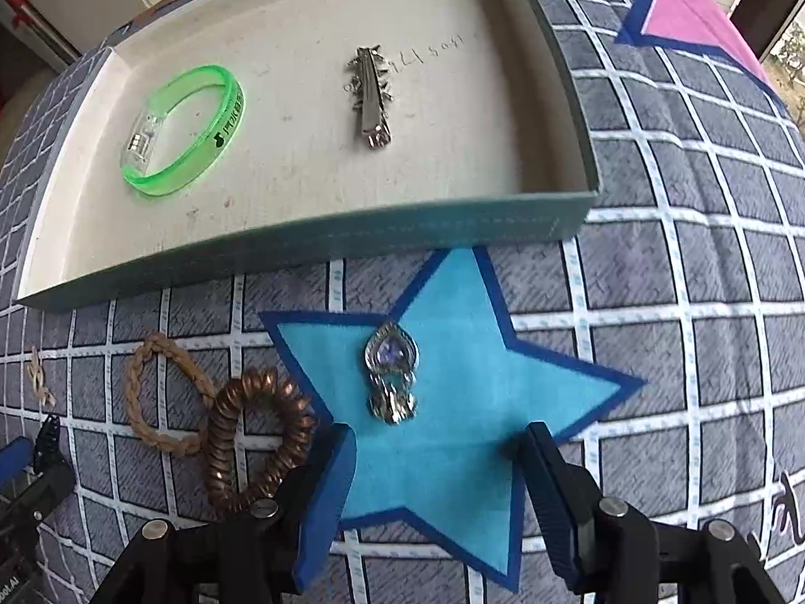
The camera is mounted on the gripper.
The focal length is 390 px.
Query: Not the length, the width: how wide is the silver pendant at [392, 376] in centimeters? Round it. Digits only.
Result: 2
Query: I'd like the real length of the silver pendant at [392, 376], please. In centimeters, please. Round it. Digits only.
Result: 4
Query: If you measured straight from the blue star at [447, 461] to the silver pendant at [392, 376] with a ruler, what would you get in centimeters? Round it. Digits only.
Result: 3
